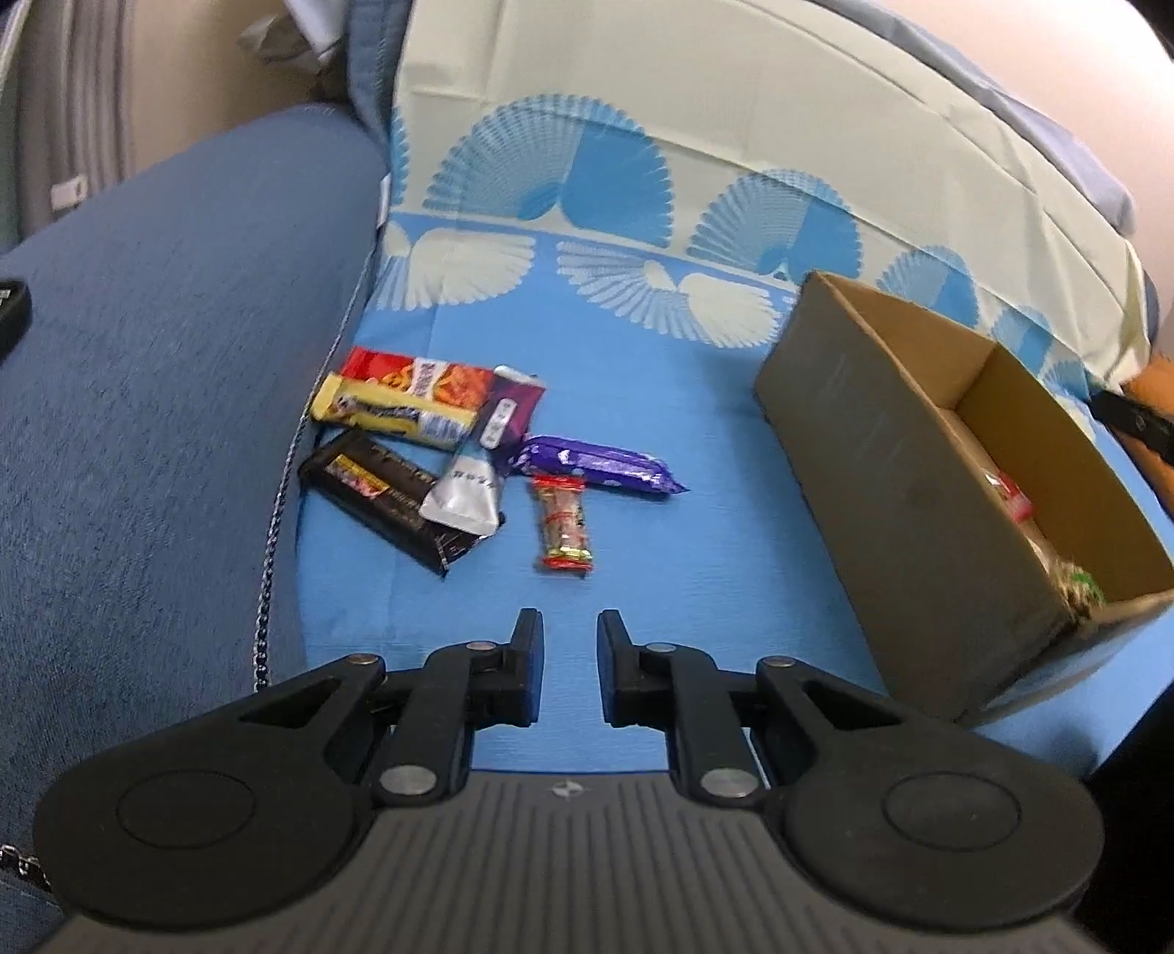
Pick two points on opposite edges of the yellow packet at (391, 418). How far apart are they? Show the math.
Real size ≈ 2.9 cm
Endpoints: (388, 434), (398, 389)
Size in pixels = √((398 − 388)² + (434 − 389)²) = 46 px
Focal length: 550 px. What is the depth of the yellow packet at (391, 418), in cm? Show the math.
Distance = focal length × real size ÷ size in pixels = 550 × 2.9 ÷ 46 = 34.7 cm
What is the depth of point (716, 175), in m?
0.553
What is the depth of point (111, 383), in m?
0.118
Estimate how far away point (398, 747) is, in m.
0.066
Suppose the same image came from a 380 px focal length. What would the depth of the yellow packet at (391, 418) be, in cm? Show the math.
Distance = focal length × real size ÷ size in pixels = 380 × 2.9 ÷ 46 = 24.0 cm
